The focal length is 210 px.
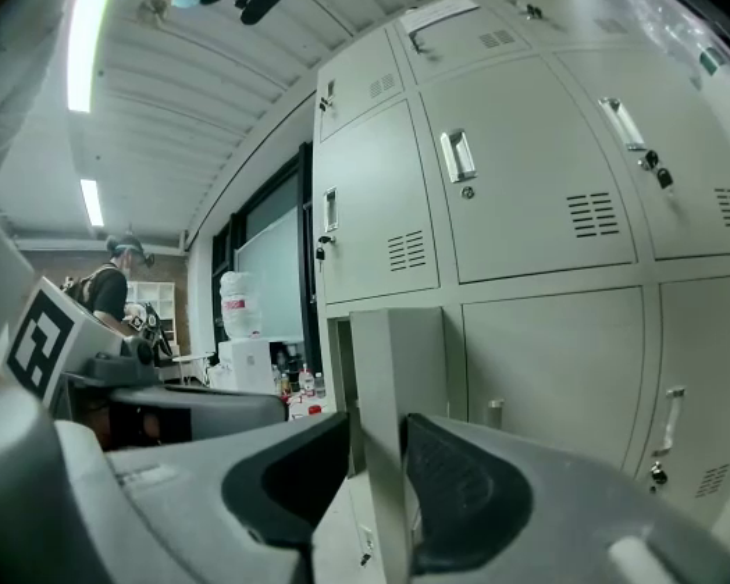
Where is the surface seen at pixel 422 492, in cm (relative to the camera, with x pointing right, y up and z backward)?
(2.6, -9.4, -7.2)

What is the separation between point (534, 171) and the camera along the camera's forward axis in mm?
237

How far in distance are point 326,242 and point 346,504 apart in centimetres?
67.2

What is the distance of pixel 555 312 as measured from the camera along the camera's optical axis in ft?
0.720

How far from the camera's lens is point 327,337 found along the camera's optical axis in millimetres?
469

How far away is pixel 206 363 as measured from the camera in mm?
2793

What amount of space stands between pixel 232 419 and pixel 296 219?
2007 millimetres

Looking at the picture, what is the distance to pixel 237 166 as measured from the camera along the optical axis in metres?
2.039

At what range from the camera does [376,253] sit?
1.315 ft

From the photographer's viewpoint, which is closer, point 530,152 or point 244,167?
point 530,152

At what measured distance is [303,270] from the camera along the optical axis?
161.6 centimetres

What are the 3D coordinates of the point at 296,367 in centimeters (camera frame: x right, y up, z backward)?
(-58.5, -63.6, -168.0)

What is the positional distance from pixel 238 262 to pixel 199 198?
4.174 feet

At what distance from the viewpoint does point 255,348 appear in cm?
132.8

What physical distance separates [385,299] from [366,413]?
11.43 inches

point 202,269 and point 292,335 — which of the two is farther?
point 202,269

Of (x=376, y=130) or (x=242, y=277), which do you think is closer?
(x=376, y=130)
